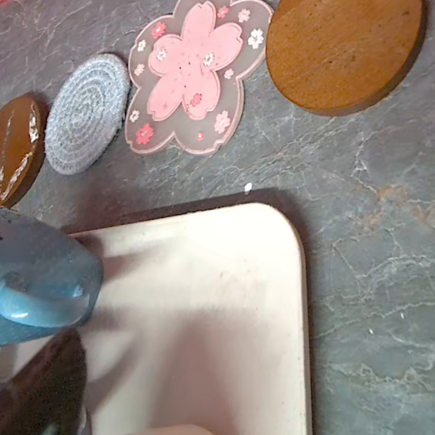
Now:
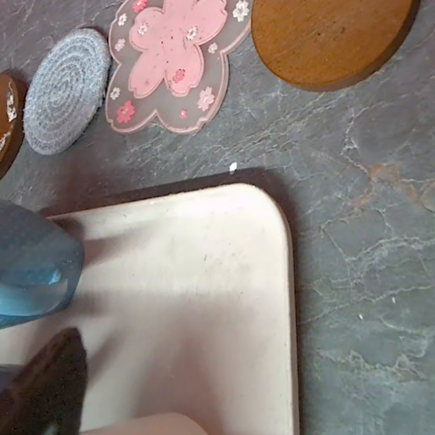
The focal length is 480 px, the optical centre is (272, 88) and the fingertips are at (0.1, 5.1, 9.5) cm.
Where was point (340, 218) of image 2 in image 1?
[351, 237]
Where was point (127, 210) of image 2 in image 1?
[146, 228]
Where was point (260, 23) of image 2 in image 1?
[275, 51]
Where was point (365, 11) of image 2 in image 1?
[374, 40]
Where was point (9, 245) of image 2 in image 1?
[36, 259]
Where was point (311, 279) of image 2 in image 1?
[323, 295]
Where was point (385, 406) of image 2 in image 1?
[394, 418]
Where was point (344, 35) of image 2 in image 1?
[354, 63]
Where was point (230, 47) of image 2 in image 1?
[245, 73]
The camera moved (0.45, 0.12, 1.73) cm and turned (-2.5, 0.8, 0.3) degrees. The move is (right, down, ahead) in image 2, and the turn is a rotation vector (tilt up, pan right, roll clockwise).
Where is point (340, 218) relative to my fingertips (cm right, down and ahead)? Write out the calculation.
Same point in image 1: (351, 237)
Lens distortion: small
With the camera's turn undone = (351, 237) rotated by (2.5, -0.8, -0.3) degrees = (344, 214)
Disparity in x = 344 - 340 = 4 px, too small to triangulate
Depth by eye ~ 25.4 cm
Right of the camera ~ 3.6 cm
Down from the camera ~ 6.4 cm
Offset = (right, down, depth) - fingertips = (3.6, 6.4, 25.4) - (0.1, 5.1, 9.5) = (3.5, 1.3, 15.9) cm
Would closing now pinch that exact spot? no
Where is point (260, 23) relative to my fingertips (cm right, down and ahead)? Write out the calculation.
Same point in image 1: (275, 51)
Lens distortion: small
With the camera's turn undone = (275, 51) rotated by (2.5, -0.8, -0.3) degrees = (268, 30)
Disparity in x = 268 - 260 = 8 px, too small to triangulate
Depth by eye ~ 31.3 cm
Right of the camera ~ -0.8 cm
Down from the camera ~ -3.9 cm
Offset = (right, down, depth) - fingertips = (-0.8, -3.9, 31.3) - (0.1, 5.1, 9.5) = (-0.9, -9.0, 21.8) cm
Would closing now pinch that exact spot? no
